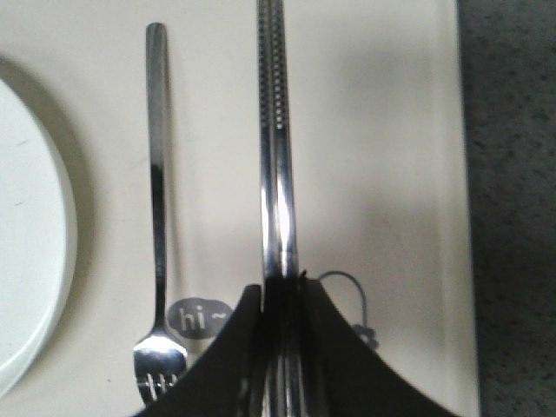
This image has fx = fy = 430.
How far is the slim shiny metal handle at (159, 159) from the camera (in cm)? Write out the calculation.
True size ≈ 13.9 cm
Endpoints: (155, 23), (164, 324)
Size in the image = √((164 − 155)² + (324 − 23)²) = 301 px
Distance = focal length × true size ÷ size in the image = 430 × 13.9 ÷ 301 = 19.9 cm
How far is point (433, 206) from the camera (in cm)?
17.8
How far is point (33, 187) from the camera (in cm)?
20.7
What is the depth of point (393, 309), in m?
0.179
